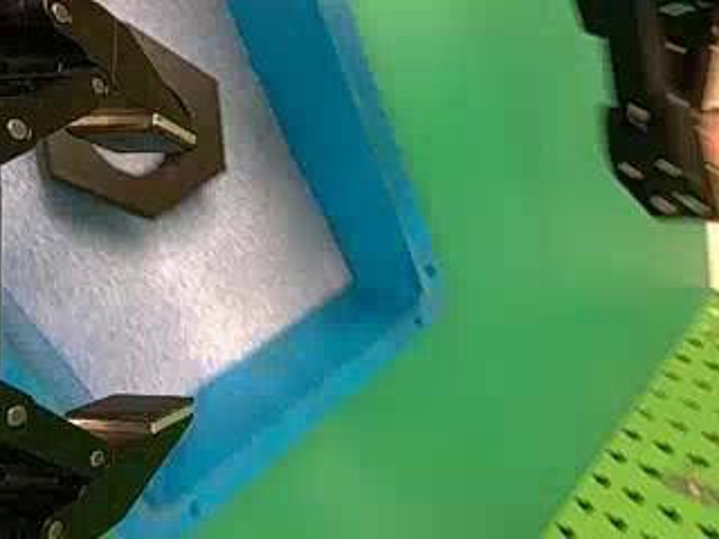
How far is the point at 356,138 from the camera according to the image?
0.297 meters

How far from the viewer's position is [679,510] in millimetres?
610

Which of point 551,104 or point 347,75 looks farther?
point 551,104

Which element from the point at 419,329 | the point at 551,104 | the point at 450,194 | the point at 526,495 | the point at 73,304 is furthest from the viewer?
the point at 526,495

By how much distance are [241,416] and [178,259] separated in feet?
0.354

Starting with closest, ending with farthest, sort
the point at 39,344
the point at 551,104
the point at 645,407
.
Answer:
the point at 39,344 < the point at 551,104 < the point at 645,407

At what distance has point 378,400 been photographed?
17.97 inches

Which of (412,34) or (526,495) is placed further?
(526,495)

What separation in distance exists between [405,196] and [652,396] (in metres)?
0.715

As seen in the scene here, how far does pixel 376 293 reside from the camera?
36.8 cm

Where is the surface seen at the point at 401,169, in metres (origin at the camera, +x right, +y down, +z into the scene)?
(0.027, -0.063, 0.306)

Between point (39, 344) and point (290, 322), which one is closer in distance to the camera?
point (39, 344)

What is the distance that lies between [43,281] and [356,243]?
0.629 feet

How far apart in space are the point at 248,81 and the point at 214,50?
0.090 feet

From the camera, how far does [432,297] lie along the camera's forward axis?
1.104 feet

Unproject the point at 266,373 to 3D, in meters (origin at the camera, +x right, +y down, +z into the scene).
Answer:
(-0.061, 0.069, 0.328)

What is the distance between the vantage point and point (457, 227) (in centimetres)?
48.3

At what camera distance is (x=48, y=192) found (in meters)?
0.282

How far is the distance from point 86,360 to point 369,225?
191 millimetres

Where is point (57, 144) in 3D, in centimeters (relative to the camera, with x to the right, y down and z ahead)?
(-14.6, -6.1, 24.9)

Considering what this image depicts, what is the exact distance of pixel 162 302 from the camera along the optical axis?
0.320m

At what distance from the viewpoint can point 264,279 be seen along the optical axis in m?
0.357

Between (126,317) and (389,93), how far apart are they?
269 millimetres
